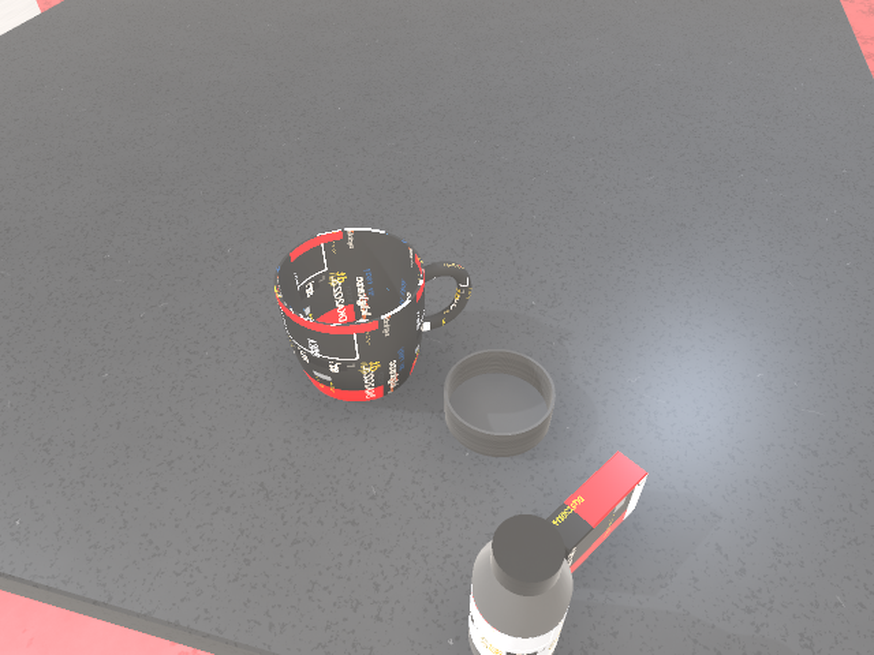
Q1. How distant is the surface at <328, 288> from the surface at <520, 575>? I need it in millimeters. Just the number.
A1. 272

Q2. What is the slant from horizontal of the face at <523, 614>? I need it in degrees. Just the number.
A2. 64

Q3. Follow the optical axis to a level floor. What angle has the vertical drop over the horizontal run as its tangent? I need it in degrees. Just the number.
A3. 45

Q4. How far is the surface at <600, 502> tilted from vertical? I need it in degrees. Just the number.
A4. 90

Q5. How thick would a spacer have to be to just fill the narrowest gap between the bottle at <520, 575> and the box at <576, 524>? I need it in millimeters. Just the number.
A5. 16

